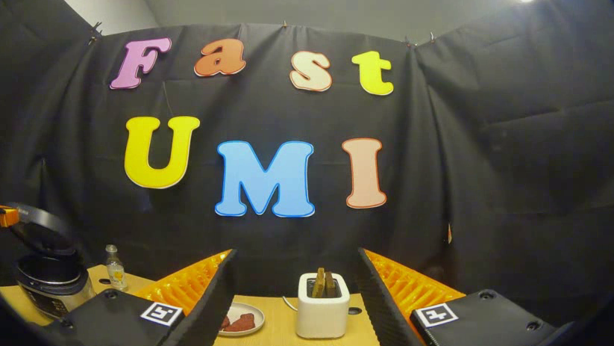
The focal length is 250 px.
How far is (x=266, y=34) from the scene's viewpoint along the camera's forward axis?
999 millimetres

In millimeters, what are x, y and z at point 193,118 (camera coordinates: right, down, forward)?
(-450, -238, 842)

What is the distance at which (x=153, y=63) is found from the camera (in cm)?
85.2

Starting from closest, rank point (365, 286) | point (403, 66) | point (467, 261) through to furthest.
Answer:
point (365, 286) < point (467, 261) < point (403, 66)

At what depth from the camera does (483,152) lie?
2.360ft

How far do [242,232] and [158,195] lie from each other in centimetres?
36.7

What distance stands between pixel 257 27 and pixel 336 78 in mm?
533

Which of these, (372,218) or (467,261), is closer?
(467,261)

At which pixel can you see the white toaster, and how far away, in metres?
(322, 316), 0.470 metres

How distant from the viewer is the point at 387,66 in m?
1.066

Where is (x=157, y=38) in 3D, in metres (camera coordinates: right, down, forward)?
(-0.802, -0.791, 0.880)

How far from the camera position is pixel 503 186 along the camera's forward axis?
626mm

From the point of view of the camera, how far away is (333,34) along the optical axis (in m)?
1.077

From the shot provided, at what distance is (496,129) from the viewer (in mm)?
664

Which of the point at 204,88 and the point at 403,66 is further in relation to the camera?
the point at 403,66

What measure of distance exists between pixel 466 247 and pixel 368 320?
45.6 cm

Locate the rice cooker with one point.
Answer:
[48, 264]

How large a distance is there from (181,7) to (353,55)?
251.1 cm

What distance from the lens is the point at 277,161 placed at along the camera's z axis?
0.893 metres
